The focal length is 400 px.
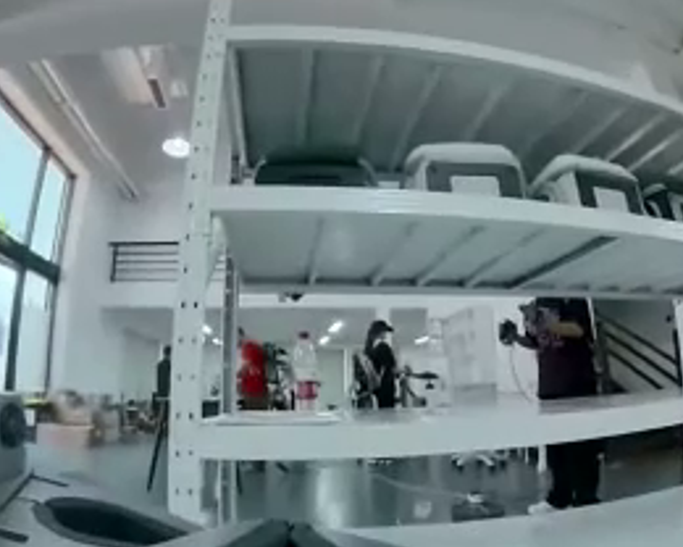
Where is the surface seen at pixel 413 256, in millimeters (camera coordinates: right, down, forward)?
(192, -46, 1057)

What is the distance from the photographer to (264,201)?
683mm

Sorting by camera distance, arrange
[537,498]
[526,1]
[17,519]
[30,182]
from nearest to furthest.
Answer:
[17,519] < [526,1] < [537,498] < [30,182]

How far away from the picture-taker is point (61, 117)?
4.83 meters

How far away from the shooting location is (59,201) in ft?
18.16

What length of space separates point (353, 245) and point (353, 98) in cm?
41.8

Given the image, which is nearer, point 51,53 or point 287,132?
point 287,132

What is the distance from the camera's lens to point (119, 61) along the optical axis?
14.335 ft

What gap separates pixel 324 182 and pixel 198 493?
691 mm

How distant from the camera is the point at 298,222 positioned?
2.542 ft

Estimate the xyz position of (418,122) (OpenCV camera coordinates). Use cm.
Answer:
(23.3, -44.8, 115.5)

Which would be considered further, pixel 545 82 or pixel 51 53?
pixel 51 53

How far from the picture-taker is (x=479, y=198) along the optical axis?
75.2cm

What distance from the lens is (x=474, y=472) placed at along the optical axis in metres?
3.64

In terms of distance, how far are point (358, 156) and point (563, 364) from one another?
5.921 feet

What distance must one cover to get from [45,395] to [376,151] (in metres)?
5.89

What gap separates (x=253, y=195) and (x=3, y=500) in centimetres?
62.8

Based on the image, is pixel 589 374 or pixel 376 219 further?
pixel 589 374

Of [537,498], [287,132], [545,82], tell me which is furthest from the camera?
[537,498]

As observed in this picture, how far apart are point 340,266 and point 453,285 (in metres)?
0.44

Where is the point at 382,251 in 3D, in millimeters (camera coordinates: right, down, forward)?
(103, -57, 1002)

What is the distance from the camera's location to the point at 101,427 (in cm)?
475.1

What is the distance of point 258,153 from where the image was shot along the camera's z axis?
1277mm
